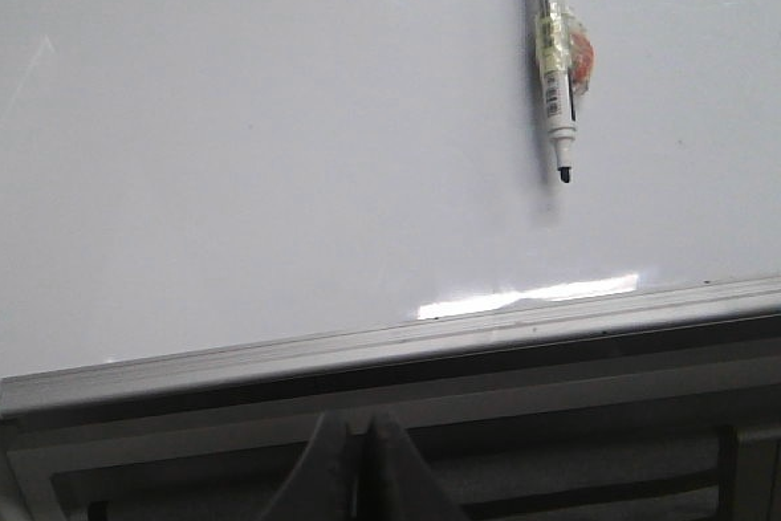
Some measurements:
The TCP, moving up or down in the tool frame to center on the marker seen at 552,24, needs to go 7.3 cm up.
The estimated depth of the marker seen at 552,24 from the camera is 33.3 cm.
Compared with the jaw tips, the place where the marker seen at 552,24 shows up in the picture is higher.
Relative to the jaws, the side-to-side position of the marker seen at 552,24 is 10.3 cm right.
